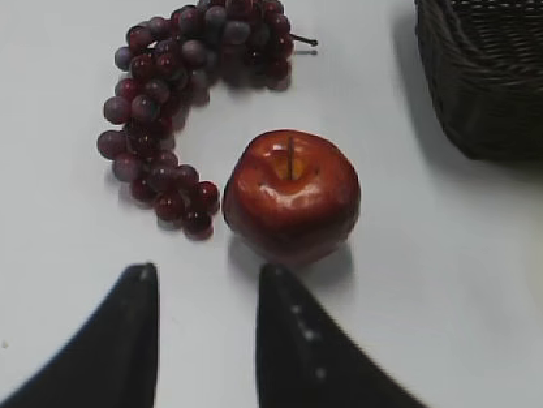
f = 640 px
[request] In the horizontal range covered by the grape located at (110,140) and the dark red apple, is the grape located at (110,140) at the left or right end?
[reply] left
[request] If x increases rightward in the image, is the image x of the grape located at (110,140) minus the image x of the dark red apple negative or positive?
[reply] negative
